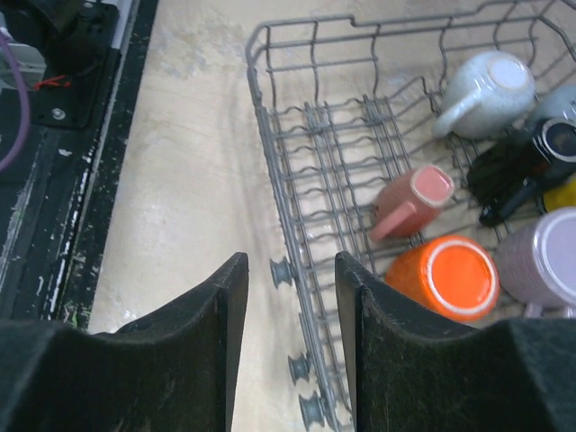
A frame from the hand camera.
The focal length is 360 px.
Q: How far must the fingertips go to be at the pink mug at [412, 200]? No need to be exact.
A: Roughly 24 cm.
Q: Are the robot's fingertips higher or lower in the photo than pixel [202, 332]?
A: Higher.
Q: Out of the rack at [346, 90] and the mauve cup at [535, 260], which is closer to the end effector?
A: The mauve cup.
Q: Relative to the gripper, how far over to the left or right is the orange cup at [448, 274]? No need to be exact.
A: 15 cm to the right.
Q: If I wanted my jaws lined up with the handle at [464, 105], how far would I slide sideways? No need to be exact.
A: 20 cm to the right.
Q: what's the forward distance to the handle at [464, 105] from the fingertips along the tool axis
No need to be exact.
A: Roughly 28 cm.
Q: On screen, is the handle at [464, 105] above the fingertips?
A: Yes.
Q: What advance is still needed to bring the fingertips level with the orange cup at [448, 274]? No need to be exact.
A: Roughly 9 cm.
